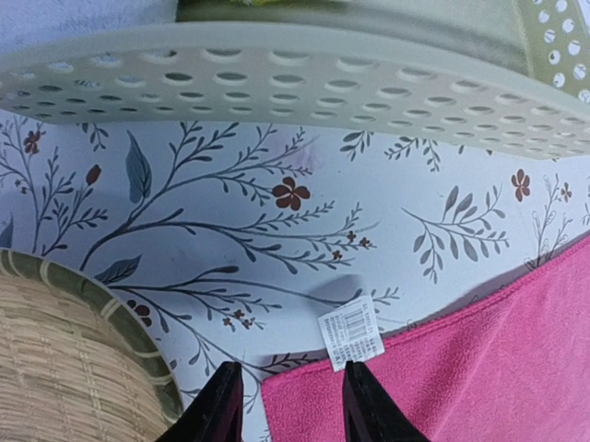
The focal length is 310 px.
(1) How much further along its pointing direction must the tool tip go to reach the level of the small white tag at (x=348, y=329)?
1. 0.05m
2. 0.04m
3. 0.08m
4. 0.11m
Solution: 2
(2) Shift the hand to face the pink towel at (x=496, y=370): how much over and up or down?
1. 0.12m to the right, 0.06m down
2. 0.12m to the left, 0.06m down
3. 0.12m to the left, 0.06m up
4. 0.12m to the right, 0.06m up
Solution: 1
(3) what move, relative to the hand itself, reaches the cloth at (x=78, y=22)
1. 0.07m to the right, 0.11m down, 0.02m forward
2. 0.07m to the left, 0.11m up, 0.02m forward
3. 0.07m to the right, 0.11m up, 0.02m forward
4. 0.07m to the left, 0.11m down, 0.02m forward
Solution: 2
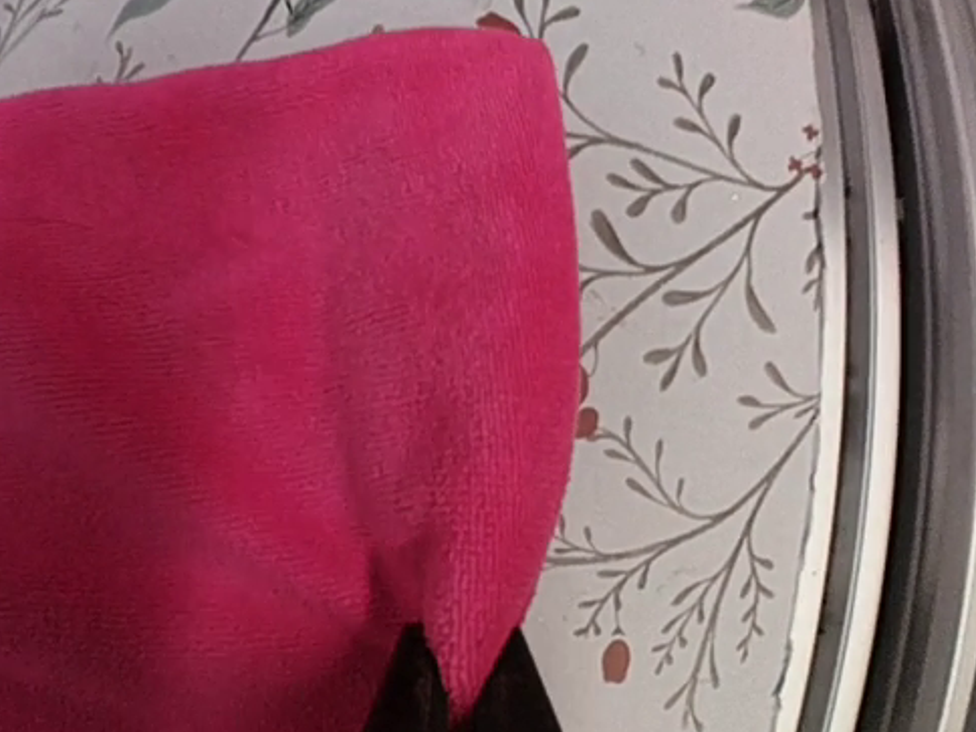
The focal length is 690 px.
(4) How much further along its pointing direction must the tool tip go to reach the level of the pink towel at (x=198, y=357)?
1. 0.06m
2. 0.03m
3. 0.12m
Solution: 2
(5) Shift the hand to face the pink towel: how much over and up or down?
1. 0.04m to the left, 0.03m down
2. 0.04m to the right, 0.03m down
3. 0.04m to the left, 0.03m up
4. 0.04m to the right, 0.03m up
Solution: 3
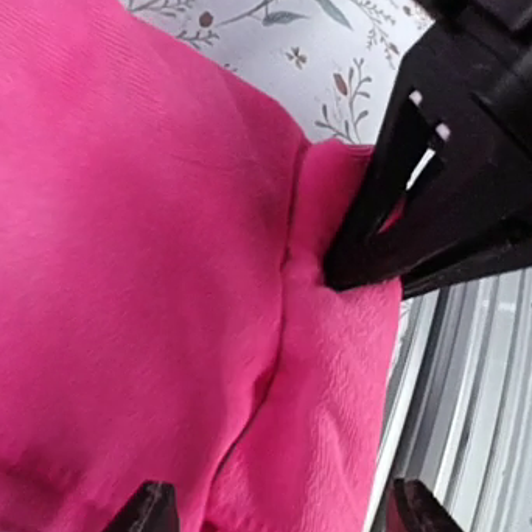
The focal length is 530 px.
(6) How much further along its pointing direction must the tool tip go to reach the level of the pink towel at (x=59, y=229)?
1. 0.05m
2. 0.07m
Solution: 1
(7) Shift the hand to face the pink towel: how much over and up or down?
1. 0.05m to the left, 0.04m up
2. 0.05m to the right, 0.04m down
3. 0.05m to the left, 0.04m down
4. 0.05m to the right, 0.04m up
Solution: 1
